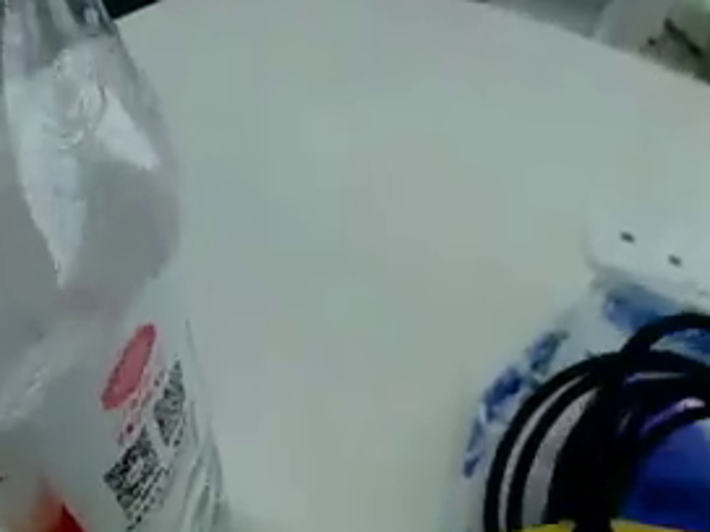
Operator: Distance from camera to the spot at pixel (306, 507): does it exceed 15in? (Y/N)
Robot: N
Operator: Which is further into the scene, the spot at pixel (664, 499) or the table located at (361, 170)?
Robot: table located at (361, 170)
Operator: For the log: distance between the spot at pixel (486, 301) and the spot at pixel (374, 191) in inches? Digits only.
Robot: 3.8
